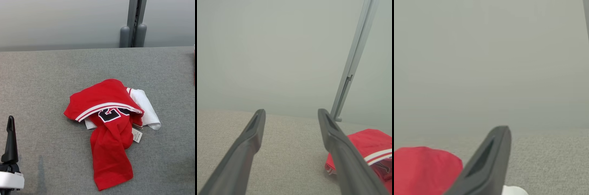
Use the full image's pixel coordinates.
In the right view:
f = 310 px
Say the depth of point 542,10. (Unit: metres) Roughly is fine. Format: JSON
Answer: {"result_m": 0.65}
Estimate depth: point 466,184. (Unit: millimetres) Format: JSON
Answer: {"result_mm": 85}
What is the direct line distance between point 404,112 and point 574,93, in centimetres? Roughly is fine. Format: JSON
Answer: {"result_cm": 47}
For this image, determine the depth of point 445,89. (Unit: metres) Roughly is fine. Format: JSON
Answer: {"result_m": 0.83}
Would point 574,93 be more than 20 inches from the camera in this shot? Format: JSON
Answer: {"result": true}
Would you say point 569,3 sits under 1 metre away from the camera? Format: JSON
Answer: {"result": true}
